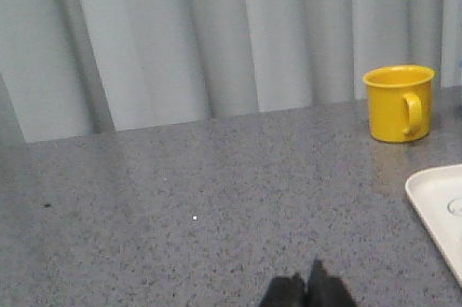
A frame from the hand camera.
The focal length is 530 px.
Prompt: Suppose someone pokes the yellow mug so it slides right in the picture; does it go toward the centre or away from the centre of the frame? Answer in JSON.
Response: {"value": "away from the centre"}

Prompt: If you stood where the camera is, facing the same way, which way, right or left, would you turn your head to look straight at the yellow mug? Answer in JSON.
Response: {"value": "right"}

